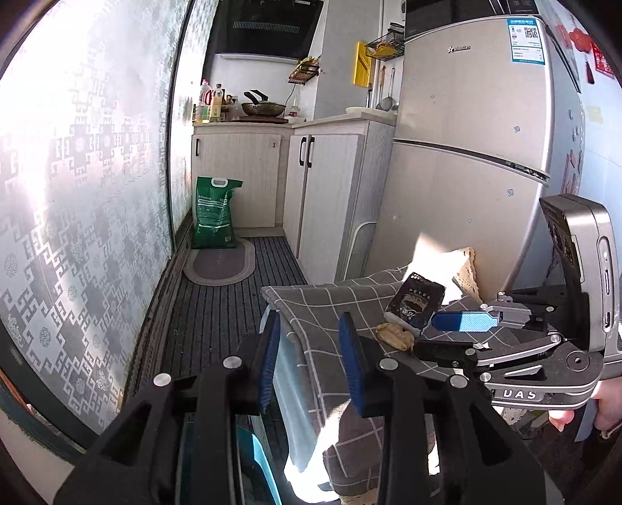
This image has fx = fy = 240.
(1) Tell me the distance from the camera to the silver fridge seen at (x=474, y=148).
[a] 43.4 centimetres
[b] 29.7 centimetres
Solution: [b] 29.7 centimetres
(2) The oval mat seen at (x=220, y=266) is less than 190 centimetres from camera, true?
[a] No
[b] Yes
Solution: [b] Yes
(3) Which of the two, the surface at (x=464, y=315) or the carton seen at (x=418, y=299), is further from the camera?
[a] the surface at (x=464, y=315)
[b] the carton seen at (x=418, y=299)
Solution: [b] the carton seen at (x=418, y=299)
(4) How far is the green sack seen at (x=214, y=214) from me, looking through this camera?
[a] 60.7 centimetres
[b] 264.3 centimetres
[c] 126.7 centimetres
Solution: [c] 126.7 centimetres
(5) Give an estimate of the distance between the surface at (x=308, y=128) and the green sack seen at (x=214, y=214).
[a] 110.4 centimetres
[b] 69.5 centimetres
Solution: [b] 69.5 centimetres
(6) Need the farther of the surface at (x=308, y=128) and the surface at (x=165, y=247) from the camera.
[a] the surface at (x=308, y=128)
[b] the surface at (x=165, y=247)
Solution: [a] the surface at (x=308, y=128)
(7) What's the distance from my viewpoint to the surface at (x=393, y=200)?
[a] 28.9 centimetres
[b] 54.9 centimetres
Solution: [b] 54.9 centimetres
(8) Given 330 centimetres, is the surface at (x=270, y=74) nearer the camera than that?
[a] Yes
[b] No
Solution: [a] Yes
